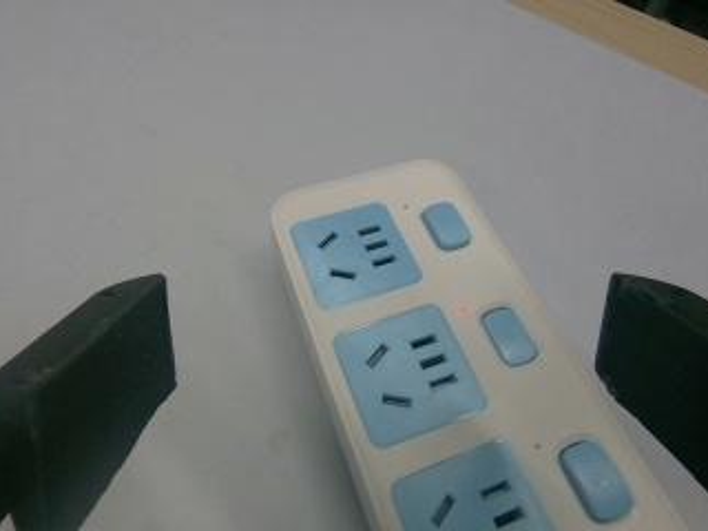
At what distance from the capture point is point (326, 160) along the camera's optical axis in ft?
0.711

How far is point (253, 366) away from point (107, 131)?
139 millimetres

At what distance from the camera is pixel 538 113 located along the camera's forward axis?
242mm

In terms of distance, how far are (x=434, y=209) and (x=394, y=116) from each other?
89 mm

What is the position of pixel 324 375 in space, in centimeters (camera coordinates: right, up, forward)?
(-0.8, -3.1, 13.5)

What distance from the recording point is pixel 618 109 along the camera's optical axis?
245 mm

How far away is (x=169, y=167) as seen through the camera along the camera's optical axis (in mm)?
211

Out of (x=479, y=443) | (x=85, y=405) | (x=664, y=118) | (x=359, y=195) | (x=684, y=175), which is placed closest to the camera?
(x=85, y=405)

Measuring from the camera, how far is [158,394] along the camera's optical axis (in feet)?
0.282

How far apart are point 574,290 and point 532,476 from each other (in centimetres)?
8.7

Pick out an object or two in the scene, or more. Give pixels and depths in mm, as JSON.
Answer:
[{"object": "power strip", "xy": [428, 366], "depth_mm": 136}]

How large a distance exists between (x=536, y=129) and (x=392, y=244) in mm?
123

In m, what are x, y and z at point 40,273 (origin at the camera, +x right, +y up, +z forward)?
(-0.118, -0.003, 0.178)

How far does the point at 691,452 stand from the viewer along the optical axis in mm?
77

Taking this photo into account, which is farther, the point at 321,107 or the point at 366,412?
the point at 321,107

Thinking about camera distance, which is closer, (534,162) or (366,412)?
(366,412)

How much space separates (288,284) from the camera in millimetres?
153

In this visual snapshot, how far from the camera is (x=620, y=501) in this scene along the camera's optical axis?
11.8 cm
